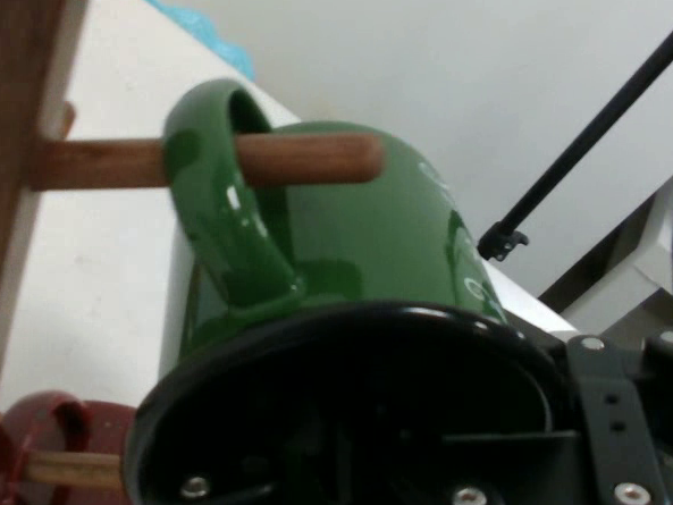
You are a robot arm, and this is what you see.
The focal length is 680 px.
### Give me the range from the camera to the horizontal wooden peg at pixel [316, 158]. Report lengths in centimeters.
13.0

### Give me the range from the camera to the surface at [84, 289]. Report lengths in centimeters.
42.1

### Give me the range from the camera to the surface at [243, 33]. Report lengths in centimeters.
101.8

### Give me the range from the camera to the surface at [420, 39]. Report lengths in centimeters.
91.7

